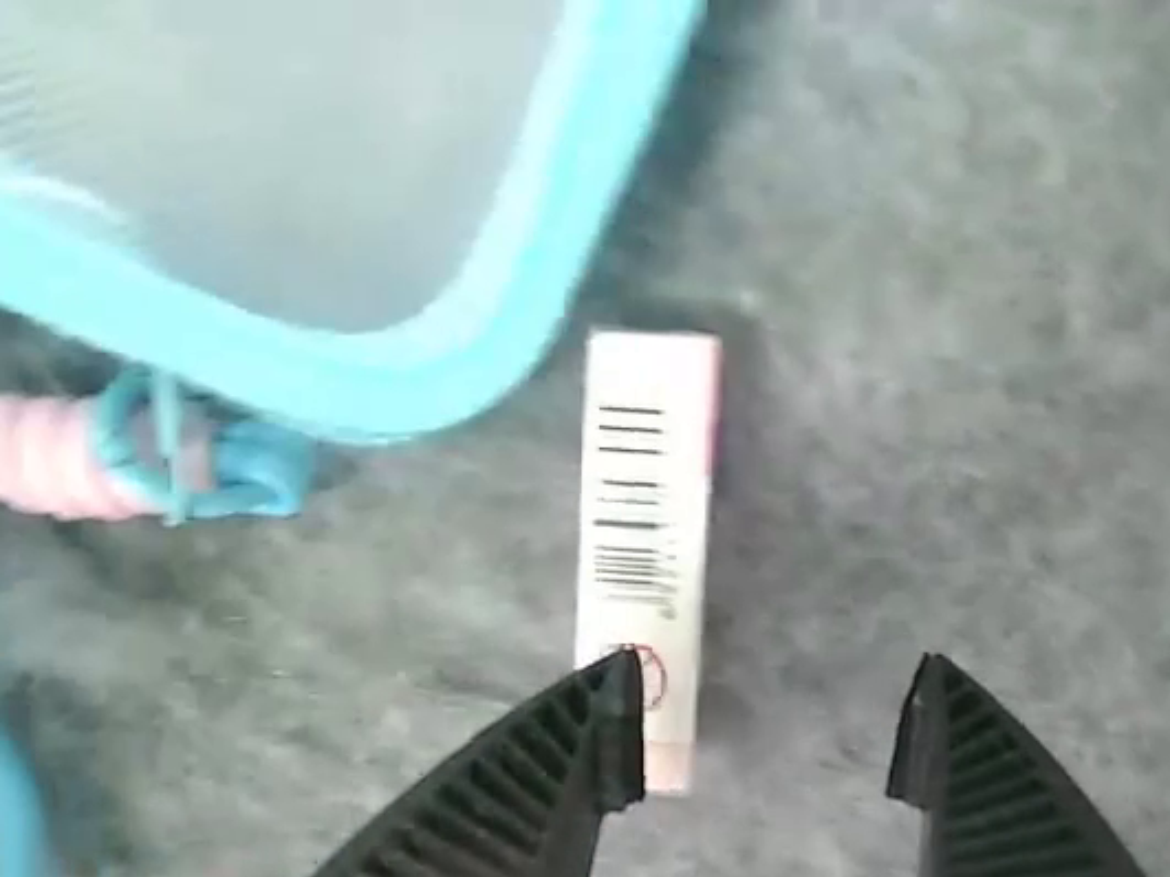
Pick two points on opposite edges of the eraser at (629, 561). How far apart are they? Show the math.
Physical span ≈ 1.7 cm
Edges: (577, 559), (705, 565)
Span in pixels = √((705 - 577)² + (565 - 559)²) = 128 px
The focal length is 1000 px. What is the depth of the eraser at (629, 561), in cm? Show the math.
Distance from the camera = focal length × physical span / span in pixels = 1000 × 1.7 / 128 = 13.3 cm
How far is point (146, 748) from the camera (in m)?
0.151
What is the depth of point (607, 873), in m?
0.153
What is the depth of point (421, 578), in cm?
14.7
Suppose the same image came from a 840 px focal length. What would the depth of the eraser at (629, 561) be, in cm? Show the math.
Distance from the camera = focal length × physical span / span in pixels = 840 × 1.7 / 128 = 11.2 cm
